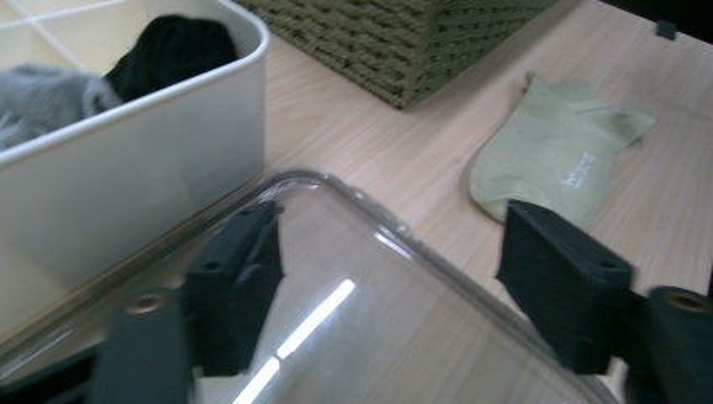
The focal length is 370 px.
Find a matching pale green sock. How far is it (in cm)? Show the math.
Location: (545, 160)
Endpoints: (502, 125), (606, 188)
Span in pixels = sqrt((606 - 502)^2 + (188 - 125)^2) = 122 px
True span: about 7.8 cm
Depth = focal length * true span / span in pixels = 370 * 7.8 / 122 = 23.7 cm
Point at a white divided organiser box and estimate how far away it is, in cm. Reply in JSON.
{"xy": [105, 182], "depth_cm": 12.5}
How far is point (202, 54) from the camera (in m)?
0.154
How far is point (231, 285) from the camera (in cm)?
6.8
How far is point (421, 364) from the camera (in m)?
0.151
